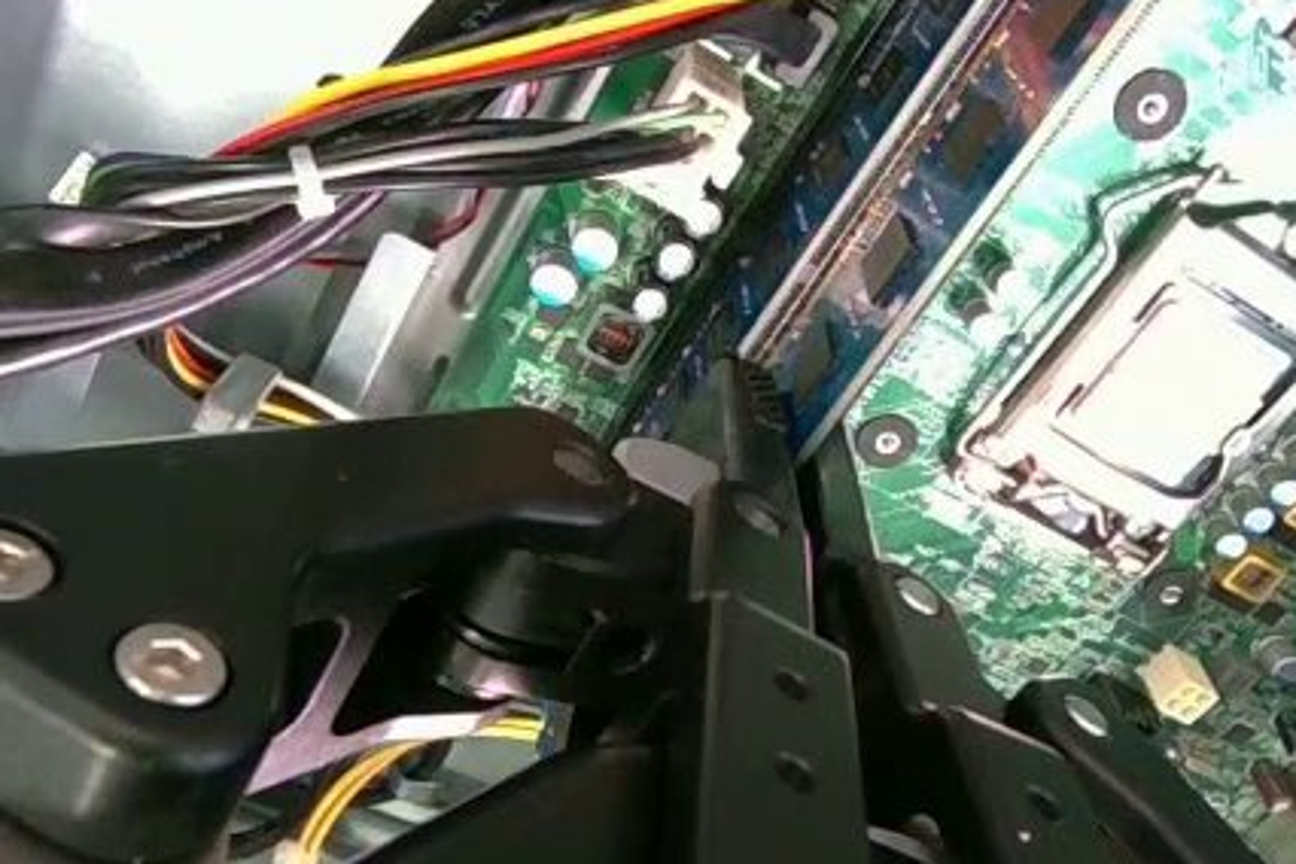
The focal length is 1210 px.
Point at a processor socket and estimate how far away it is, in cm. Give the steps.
Location: (1206, 339)
Endpoints: (1039, 518), (1282, 257)
Size in pixels = √((1282 - 1039)² + (518 - 257)²) = 357 px
Actual size ≈ 6.5 cm
Distance from the camera = focal length · actual size / size in pixels = 1210 · 6.5 / 357 = 22.0 cm
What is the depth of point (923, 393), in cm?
23.0
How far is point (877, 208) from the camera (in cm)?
17.2
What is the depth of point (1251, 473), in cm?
23.7
